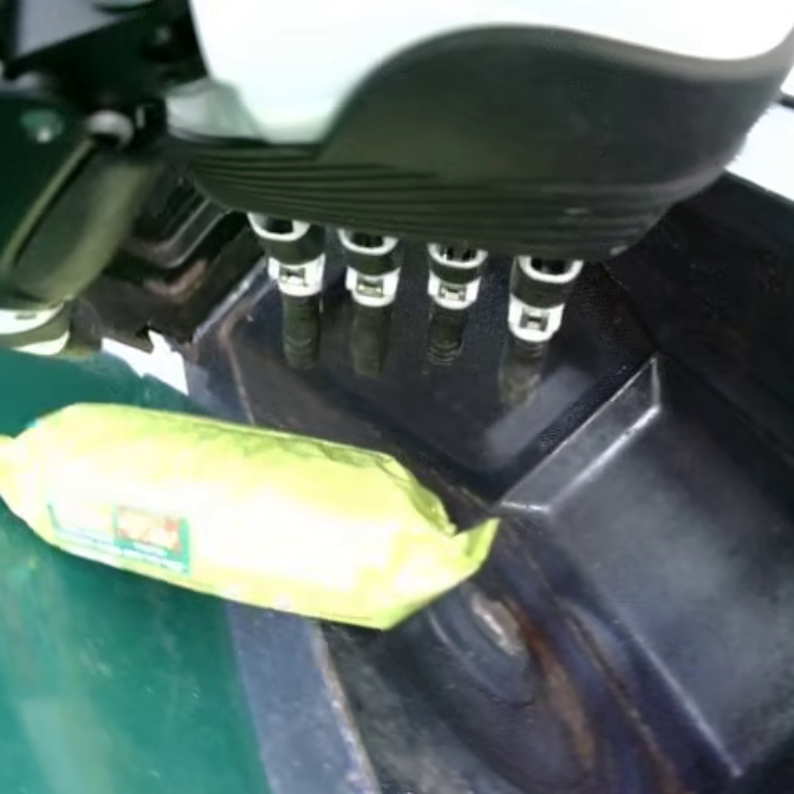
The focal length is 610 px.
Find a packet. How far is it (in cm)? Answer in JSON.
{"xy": [229, 502], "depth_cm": 16.9}
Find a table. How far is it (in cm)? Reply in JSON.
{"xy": [32, 686], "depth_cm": 13.5}
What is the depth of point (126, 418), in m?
0.19
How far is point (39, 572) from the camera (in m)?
0.17
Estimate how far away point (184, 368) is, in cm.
33.2
